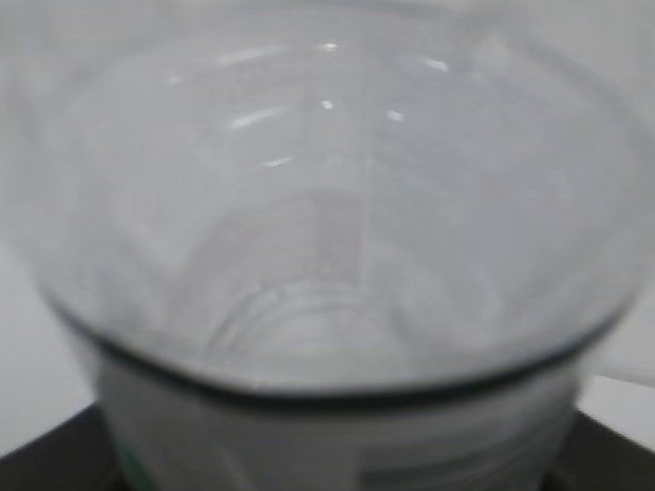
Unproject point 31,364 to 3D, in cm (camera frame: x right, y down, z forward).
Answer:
(-21.7, 8.7, 38.7)

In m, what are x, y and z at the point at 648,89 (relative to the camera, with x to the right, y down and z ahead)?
(0.219, -0.107, 0.354)

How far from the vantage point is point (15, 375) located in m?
0.38

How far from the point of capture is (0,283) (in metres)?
0.46

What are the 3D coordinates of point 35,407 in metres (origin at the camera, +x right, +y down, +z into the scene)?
(-0.197, 0.109, 0.356)

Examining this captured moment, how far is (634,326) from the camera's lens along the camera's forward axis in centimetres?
43.2

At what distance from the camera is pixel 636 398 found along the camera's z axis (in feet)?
1.42

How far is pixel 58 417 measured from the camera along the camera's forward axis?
0.35 metres

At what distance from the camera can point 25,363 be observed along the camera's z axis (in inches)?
15.26

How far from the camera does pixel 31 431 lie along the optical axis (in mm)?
340

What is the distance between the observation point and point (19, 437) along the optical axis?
1.101 ft

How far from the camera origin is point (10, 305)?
438 mm
